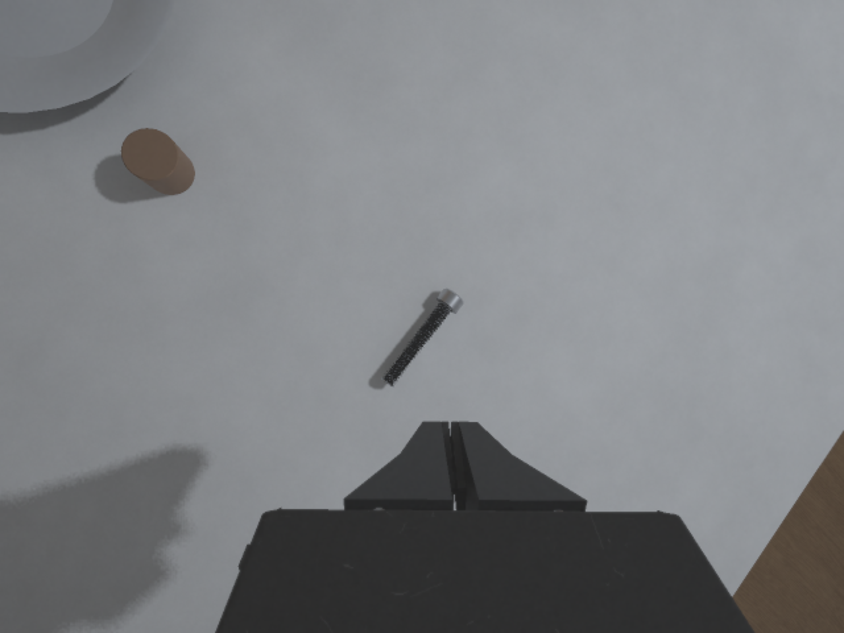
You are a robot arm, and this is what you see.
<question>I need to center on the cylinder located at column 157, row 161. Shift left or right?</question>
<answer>left</answer>
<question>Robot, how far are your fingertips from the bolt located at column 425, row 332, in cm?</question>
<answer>13.0</answer>
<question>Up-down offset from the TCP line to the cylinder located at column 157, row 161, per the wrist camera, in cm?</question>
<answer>up: 6.9</answer>
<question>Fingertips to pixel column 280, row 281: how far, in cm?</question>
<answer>15.9</answer>
